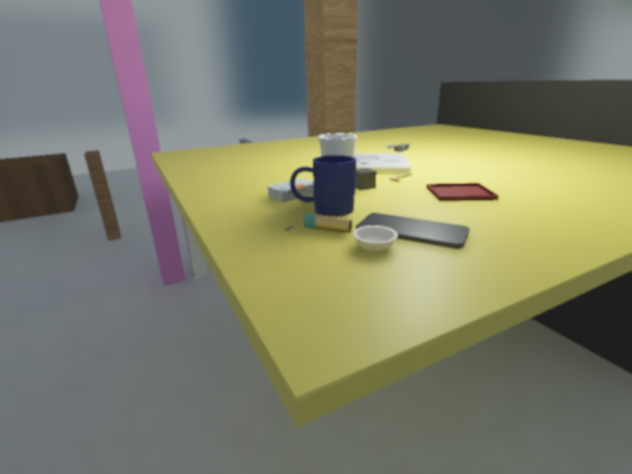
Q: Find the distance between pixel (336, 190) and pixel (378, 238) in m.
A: 0.119 m.
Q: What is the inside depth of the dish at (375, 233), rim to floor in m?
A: 0.013 m.
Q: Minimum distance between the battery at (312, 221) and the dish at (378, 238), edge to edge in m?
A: 0.021 m.
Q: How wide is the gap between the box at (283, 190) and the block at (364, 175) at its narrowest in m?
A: 0.082 m.
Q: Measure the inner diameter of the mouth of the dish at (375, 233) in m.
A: 0.050 m.
